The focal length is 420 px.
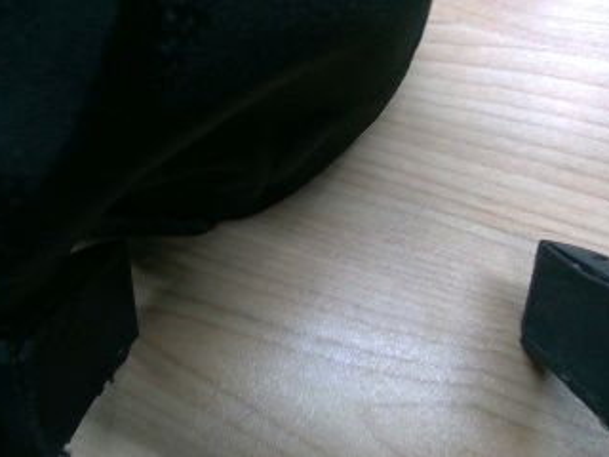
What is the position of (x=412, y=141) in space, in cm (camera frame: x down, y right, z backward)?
(-2.6, 3.2, -12.3)

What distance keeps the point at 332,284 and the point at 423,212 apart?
0.032m

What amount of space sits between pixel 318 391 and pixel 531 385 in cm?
4.8

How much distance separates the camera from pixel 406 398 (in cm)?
9.2

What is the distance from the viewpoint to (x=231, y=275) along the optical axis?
104 millimetres

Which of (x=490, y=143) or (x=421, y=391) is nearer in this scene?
(x=421, y=391)

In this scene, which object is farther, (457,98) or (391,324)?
(457,98)

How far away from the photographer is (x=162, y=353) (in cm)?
9.6

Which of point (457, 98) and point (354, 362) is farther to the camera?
point (457, 98)

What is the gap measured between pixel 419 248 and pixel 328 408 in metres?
0.045

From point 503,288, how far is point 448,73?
0.073 m

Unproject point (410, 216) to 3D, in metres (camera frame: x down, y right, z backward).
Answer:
(-0.003, 0.028, -0.112)

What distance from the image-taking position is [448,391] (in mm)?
93

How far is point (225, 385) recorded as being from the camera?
0.093 metres

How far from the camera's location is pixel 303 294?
0.102 meters

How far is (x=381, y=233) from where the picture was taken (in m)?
0.110

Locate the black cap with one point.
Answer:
(126,105)

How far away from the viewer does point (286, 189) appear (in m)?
0.110
